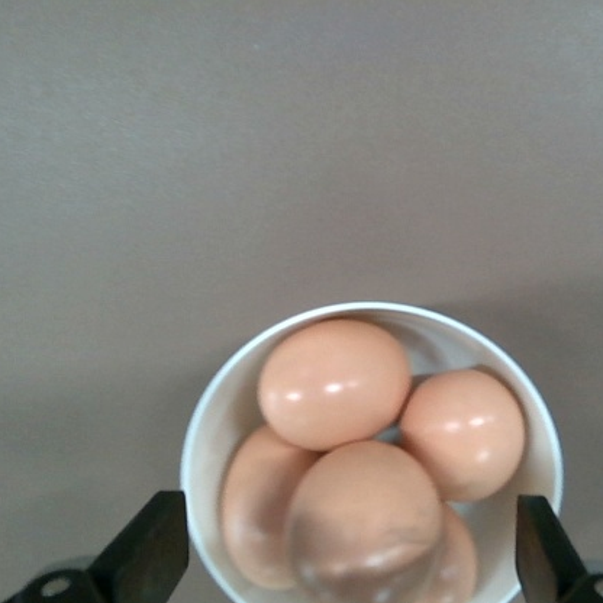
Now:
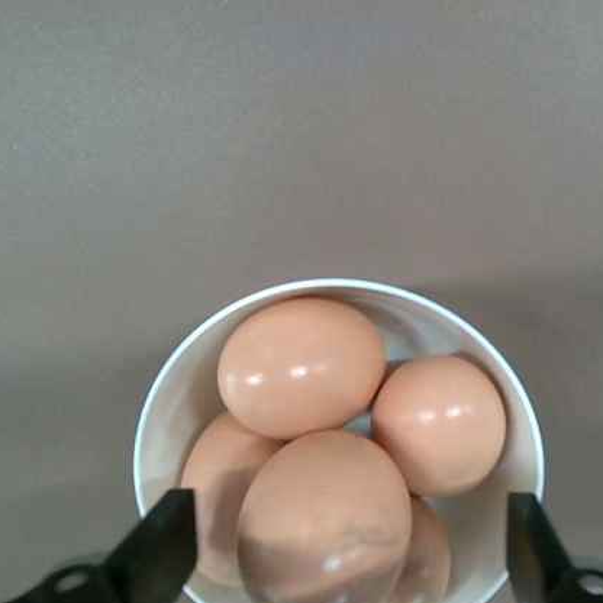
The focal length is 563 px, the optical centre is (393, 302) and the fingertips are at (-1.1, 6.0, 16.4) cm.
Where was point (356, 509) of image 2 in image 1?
[393, 511]
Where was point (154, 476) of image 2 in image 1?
[199, 487]
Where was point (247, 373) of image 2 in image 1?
[286, 390]
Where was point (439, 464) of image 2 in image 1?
[465, 470]
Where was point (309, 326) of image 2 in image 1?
[341, 346]
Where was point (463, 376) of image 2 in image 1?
[483, 387]
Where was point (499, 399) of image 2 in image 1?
[517, 408]
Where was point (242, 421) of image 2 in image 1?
[283, 435]
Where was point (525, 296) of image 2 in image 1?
[538, 311]
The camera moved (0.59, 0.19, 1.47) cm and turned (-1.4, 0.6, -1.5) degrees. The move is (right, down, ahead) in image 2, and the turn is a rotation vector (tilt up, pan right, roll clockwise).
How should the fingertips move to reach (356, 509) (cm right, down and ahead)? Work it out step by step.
Same point in image 1: (393, 511)
Lens distortion: small
With the camera's turn undone = (393, 511) rotated by (1.4, -0.6, 1.5) degrees = (382, 495)
Disparity in x = 382 − 356 = 26 px
Pixels from centre = 382 − 393 = -11 px
Depth = (focal length × move right − pixels from centre × move ahead) / disparity = (563 × 0.59 − (-11) × 1.47) / 26 = (332.17 − (-16.17)) / 26 = 348.34 / 26 = 13.4 cm
Right of the camera = (x − centre x) × depth / focal length = (356 − 393) × 13.4 / 563 = -0.9 cm
Down from the camera = (y − centre y) × depth / focal length = (509 − 302) × 13.4 / 563 = 4.9 cm
From the fingertips = (right, down, depth) − fingertips = (-0.9, 4.9, 13.4) − (-1.1, 6.0, 16.4) = (0.2, -1.1, -3.0) cm
Between the fingers? maybe
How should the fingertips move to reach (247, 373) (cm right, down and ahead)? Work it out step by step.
Same point in image 1: (286, 390)
Lens distortion: small
With the camera's turn undone = (286, 390) rotated by (1.4, -0.6, 1.5) degrees = (278, 373)
Disparity in x = 278 − 247 = 31 px
Pixels from centre = 278 − 393 = -115 px
Depth = (focal length × move right − pixels from centre × move ahead) / disparity = (563 × 0.59 − (-115) × 1.47) / 31 = (332.17 − (-169.05)) / 31 = 501.22 / 31 = 16.2 cm
Right of the camera = (x − centre x) × depth / focal length = (247 − 393) × 16.2 / 563 = -4.2 cm
Down from the camera = (y − centre y) × depth / focal length = (373 − 302) × 16.2 / 563 = 2.0 cm
From the fingertips = (right, down, depth) − fingertips = (-4.2, 2.0, 16.2) − (-1.1, 6.0, 16.4) = (-3.1, -4.0, -0.2) cm
Between the fingers? no
